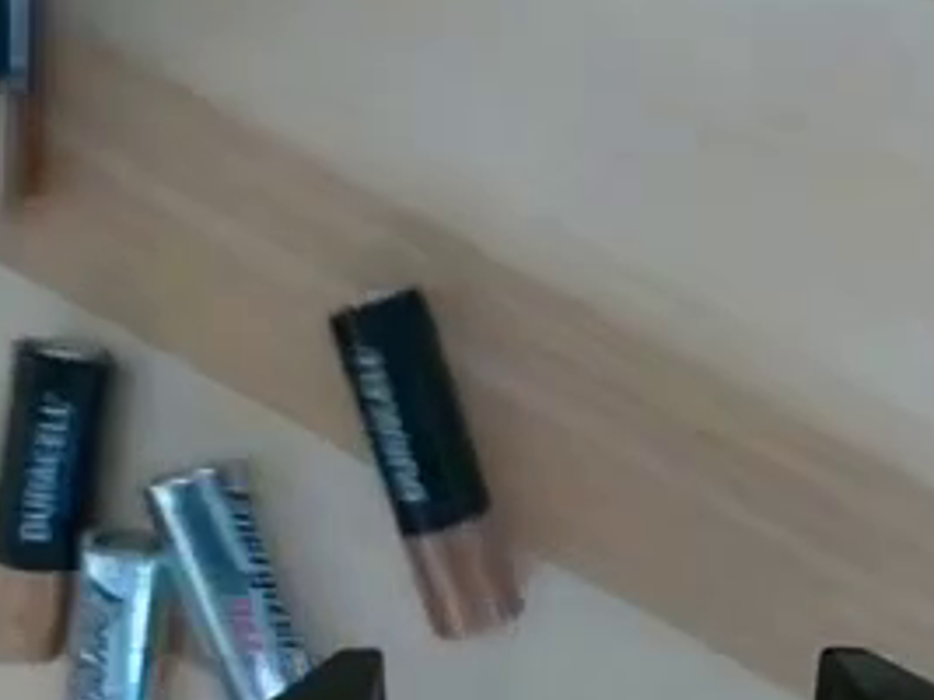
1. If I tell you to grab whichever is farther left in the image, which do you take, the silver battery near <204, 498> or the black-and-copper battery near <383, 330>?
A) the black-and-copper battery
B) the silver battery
B) the silver battery
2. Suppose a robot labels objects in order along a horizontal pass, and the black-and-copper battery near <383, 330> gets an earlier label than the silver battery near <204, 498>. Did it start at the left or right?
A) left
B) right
B) right
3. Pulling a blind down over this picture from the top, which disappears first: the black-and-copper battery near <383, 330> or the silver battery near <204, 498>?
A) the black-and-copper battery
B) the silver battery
A) the black-and-copper battery
